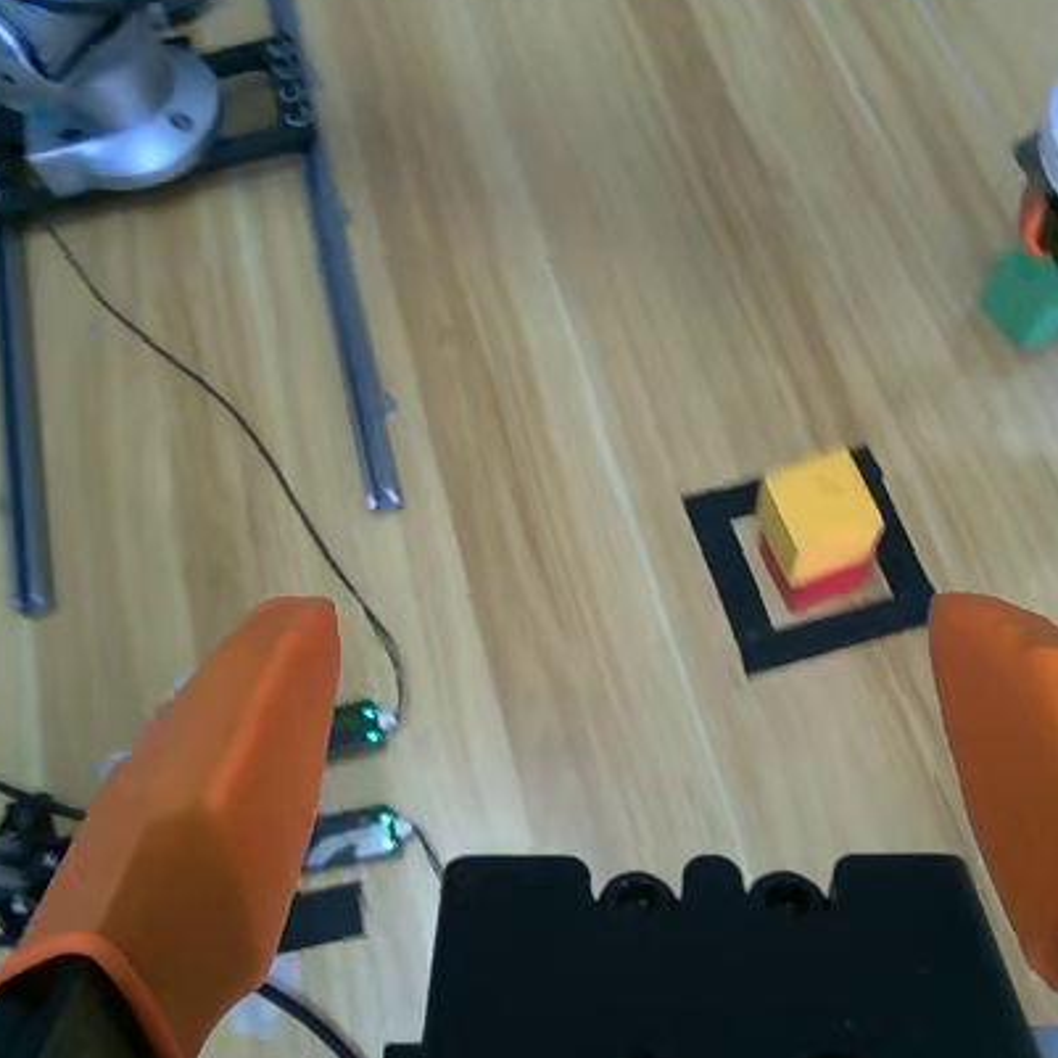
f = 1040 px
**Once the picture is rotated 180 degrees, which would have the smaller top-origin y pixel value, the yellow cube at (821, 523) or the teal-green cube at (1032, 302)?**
the yellow cube

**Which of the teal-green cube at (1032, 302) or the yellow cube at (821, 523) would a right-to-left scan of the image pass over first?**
the teal-green cube

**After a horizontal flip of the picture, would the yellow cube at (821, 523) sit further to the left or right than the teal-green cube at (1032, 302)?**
right

